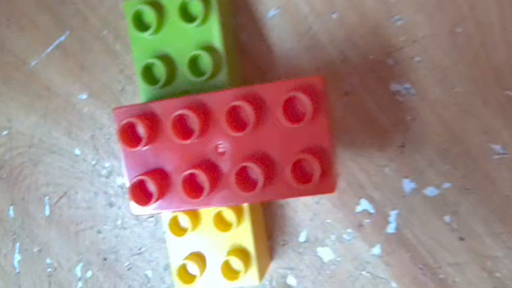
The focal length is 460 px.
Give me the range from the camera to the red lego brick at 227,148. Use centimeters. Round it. 13
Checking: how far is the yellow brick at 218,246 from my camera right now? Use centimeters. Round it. 16
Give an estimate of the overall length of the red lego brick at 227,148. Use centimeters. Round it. 6
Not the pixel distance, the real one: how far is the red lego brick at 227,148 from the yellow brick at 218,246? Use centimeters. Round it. 4
